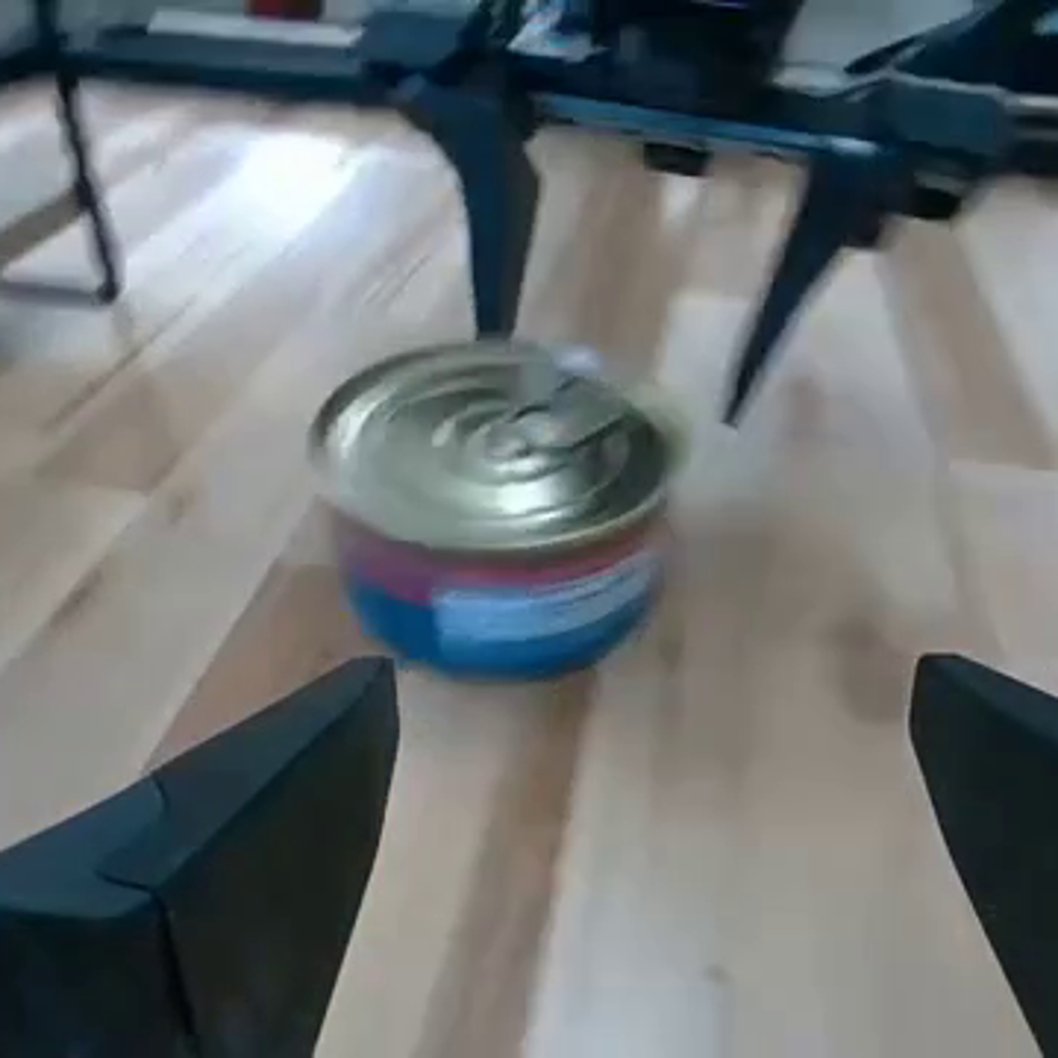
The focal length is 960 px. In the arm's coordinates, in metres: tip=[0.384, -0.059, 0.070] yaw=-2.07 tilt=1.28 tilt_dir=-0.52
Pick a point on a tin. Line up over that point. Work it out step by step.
Tin: pixel (495, 530)
Going straight down, the gripper lands at: (620, 1034)
Offset right in the image ≈ -0.025 m
Offset up in the image ≈ 0.080 m
Image right, in the arm's axes = (cos(yaw), sin(yaw)) = (cos(-2.07), sin(-2.07)) = (-0.479, -0.878)
Image up, in the arm's axes = (-sin(yaw), cos(yaw)) = (0.878, -0.479)
Move = offset right × image right + offset up × image up = -0.025 × (-0.479, -0.878) + 0.080 × (0.878, -0.479) = (0.082, -0.016) m
Goal = tip + move = (0.384, -0.059) + (0.082, -0.016) = (0.466, -0.075) m
Distance to move = √(0.082² + (-0.016)²) = 0.084 m
Already lined up (within 0.02 m)? 0.084 ≥ 0.02, so no
